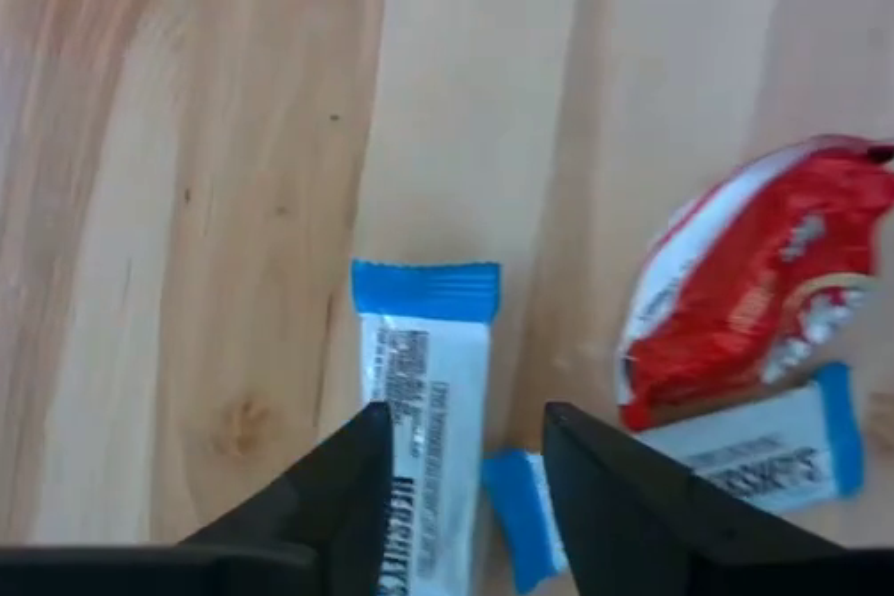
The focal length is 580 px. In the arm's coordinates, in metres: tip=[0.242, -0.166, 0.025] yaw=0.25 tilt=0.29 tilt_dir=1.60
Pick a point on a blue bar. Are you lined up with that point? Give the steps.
Blue bar: pixel (422, 452)
Going straight down, the gripper lands at: (457, 404)
Error right in the picture: about -0.008 m
Error up in the picture: about -0.011 m
Picture right, in the arm's axes = (cos(yaw), sin(yaw)) = (cos(0.25), sin(0.25)) = (0.969, 0.247)
Picture up, in the arm's axes = (-sin(yaw), cos(yaw)) = (-0.247, 0.969)
Move = error right * picture right + error up * picture up = -0.008 * (0.969, 0.247) + (-0.011) * (-0.247, 0.969) = (-0.005, -0.013) m
Goal = tip + move = (0.242, -0.166) + (-0.005, -0.013) = (0.237, -0.179) m
Length of the move = sqrt((-0.005)^2 + (-0.013)^2) = 0.014 m
Lined up (within 0.02 m)? 0.014 < 0.02, so yes
